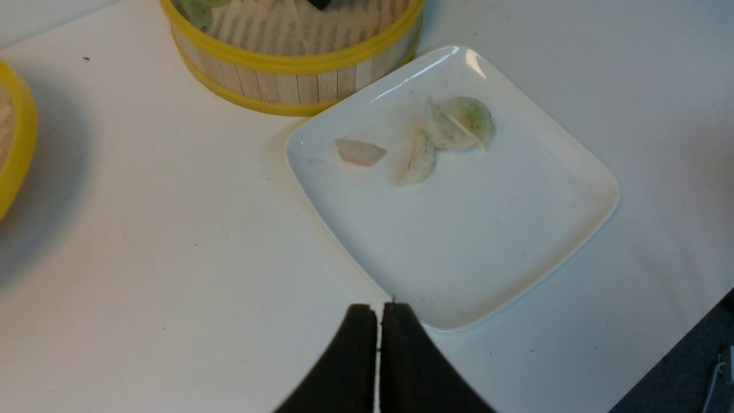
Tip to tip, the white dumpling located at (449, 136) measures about 2.1 inches.
